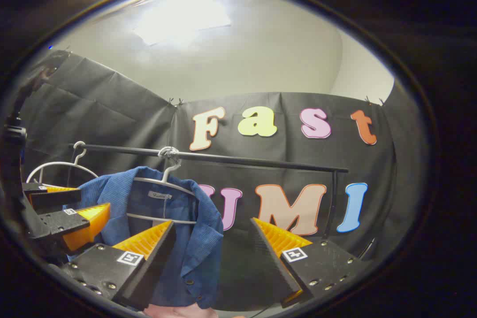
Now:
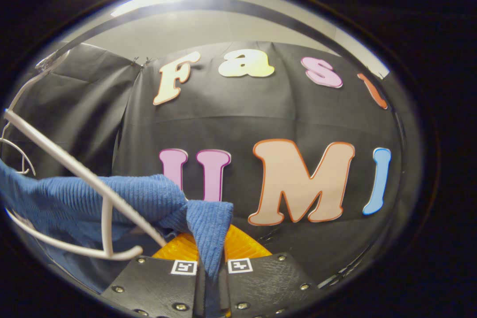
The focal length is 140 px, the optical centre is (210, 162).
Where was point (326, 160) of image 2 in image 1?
[302, 196]
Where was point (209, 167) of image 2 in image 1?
[228, 199]
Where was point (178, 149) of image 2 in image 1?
[208, 186]
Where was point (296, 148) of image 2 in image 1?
[282, 190]
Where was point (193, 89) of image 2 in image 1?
[220, 143]
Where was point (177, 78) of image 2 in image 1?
[208, 131]
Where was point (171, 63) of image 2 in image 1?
[202, 114]
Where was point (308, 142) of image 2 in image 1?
[291, 185]
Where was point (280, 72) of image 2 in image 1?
[281, 131]
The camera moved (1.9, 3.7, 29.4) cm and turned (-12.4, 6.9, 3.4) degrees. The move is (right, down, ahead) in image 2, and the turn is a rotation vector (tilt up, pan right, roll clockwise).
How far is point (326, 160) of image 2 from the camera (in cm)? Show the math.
In image 1: (302, 196)
Lens distortion: too large to triangulate
Depth ≈ 31.6 cm
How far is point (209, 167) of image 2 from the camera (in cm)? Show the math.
In image 1: (228, 199)
Lens distortion: too large to triangulate
Depth ≈ 45.3 cm
